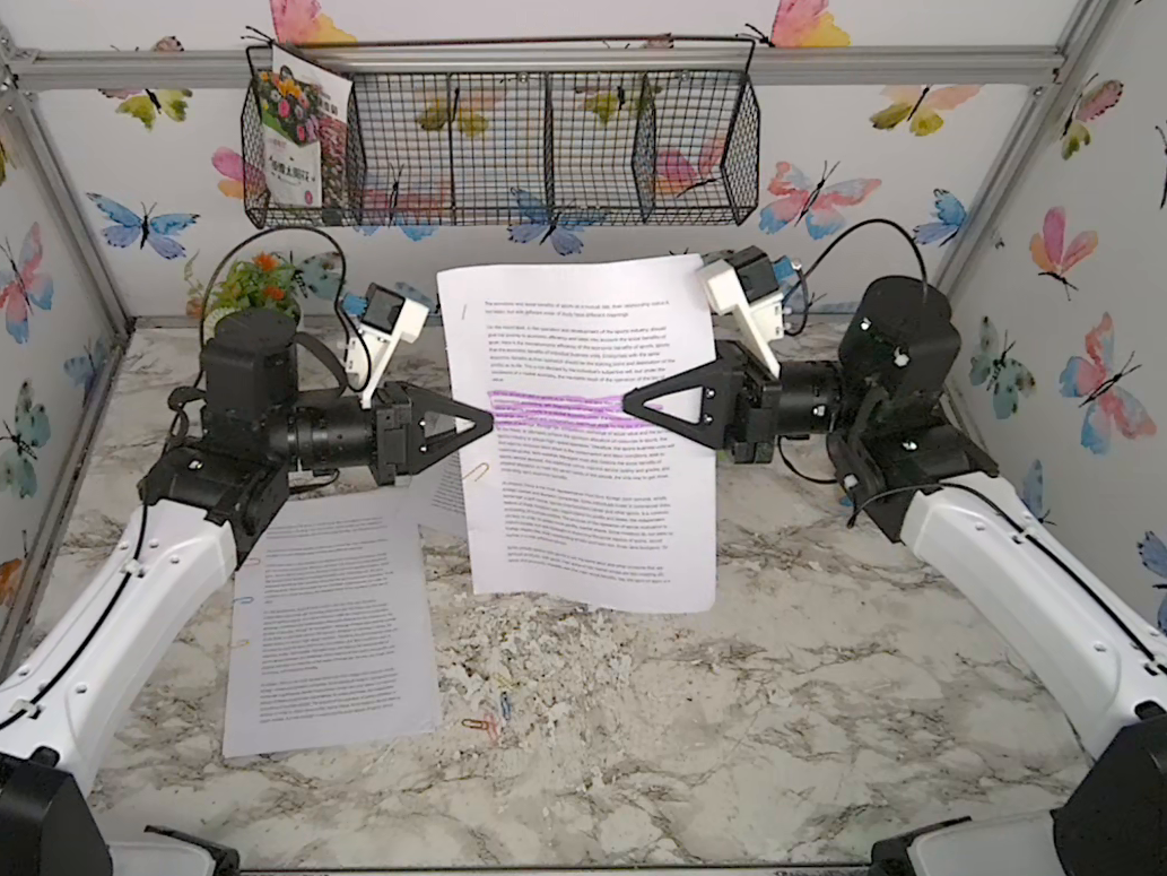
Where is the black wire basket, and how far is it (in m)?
(430, 133), 0.994 m
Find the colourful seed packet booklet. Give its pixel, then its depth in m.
(294, 121), 0.916 m
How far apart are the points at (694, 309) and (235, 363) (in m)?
0.331
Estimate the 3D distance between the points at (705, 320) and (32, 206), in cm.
85.6
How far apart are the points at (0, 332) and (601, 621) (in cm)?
77.6
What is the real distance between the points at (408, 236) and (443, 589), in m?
0.486
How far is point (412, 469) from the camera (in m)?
0.666
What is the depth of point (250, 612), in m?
0.947
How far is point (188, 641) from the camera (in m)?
0.926
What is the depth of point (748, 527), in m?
1.014
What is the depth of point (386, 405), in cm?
62.9
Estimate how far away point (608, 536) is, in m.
0.699
